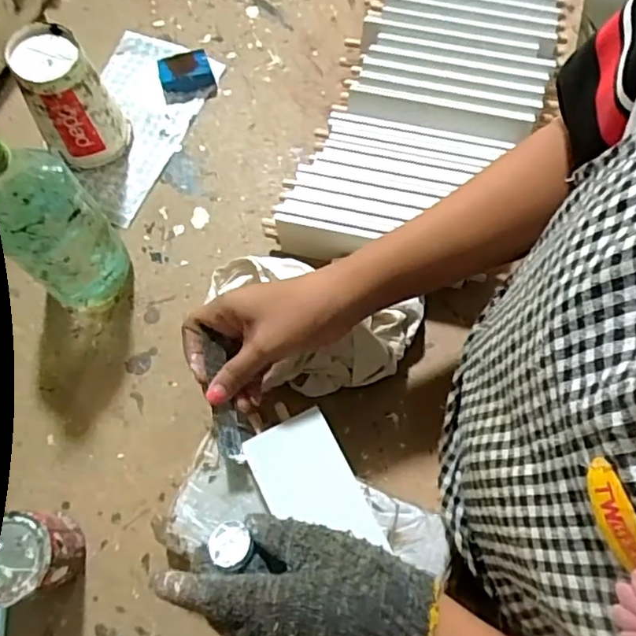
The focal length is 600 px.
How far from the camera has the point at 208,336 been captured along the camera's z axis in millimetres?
448

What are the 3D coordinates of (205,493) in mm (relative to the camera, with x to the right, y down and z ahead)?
(-85, 132, 447)

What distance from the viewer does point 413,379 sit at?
0.535m

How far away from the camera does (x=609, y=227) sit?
0.241 meters

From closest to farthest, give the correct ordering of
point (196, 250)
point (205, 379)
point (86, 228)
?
point (205, 379) → point (86, 228) → point (196, 250)

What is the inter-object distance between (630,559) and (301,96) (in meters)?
0.587

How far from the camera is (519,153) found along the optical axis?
1.352ft

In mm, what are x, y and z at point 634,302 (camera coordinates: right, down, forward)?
(115, -6, 217)

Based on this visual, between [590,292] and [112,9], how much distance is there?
0.715 meters

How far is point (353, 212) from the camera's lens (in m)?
0.530

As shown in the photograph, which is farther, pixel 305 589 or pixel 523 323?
pixel 305 589

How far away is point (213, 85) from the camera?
674 millimetres

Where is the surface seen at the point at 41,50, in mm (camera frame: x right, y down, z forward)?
(-247, -239, 536)

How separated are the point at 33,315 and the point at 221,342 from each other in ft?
0.775

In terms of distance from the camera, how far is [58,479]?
0.516 m

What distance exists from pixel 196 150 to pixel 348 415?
33.4 centimetres

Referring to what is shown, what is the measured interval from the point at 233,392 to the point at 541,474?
0.227 meters

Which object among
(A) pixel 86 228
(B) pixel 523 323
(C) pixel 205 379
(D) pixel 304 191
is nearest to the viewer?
(B) pixel 523 323

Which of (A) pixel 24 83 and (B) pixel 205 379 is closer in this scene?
(B) pixel 205 379

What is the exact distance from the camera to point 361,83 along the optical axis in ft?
1.962

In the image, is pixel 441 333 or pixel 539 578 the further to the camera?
pixel 441 333

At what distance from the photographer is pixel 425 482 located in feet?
1.649

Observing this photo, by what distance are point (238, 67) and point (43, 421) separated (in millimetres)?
444
